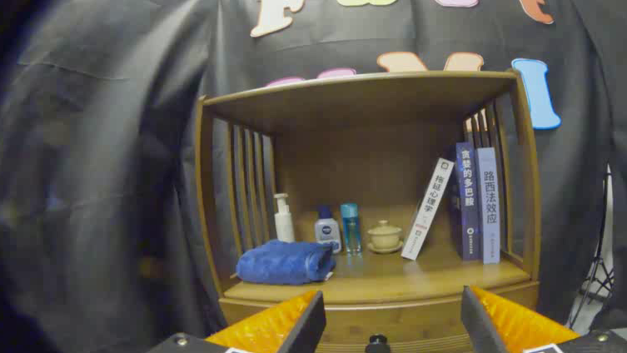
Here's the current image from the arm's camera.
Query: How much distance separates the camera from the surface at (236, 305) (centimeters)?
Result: 41.0
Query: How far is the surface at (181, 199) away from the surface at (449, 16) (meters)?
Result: 1.207
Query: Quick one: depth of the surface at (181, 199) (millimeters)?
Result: 840
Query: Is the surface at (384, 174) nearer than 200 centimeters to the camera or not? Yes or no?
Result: yes
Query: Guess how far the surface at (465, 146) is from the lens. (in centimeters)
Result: 46.4
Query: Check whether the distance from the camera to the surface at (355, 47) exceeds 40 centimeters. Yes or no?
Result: yes
